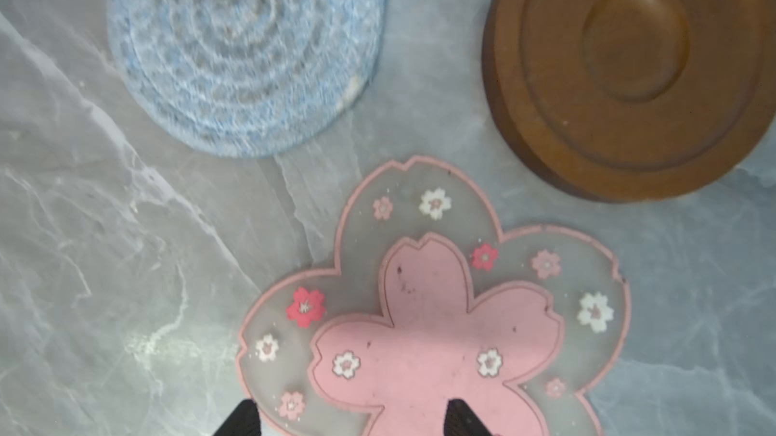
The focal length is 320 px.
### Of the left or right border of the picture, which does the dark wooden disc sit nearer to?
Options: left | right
right

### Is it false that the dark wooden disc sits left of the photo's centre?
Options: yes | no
yes

